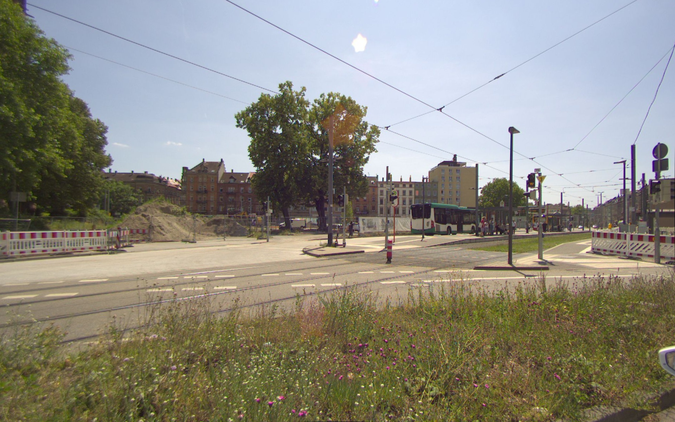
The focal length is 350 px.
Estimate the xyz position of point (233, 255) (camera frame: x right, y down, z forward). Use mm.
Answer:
(-4412, 1675, 14286)

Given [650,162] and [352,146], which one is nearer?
[650,162]

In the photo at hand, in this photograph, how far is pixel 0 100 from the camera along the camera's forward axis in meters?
22.8

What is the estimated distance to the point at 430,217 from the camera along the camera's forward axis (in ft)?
108

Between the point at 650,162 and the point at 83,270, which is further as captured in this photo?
the point at 650,162

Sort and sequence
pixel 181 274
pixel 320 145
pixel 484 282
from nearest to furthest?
pixel 484 282
pixel 181 274
pixel 320 145

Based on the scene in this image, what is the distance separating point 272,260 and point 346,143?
4169 cm

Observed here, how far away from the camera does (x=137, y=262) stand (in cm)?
1206

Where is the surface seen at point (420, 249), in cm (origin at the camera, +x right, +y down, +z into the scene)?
(411, 178, 1761)

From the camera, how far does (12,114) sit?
23166 millimetres

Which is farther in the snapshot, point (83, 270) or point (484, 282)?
point (83, 270)

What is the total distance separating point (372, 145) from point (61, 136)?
4118cm

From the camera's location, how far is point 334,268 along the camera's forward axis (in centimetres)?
1086

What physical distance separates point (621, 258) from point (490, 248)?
6.02 meters

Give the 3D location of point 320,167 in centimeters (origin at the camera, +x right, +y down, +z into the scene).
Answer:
(-270, -611, 4753)

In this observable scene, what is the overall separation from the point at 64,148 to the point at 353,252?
33482 mm

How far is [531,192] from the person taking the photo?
14.7 m

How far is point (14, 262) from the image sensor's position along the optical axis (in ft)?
41.6

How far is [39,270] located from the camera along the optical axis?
9976 mm

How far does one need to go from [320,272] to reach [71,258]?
10971 mm

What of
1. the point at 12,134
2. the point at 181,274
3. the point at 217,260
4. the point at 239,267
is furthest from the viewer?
the point at 12,134

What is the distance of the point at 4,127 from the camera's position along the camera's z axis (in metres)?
24.2

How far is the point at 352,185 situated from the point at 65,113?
33303mm
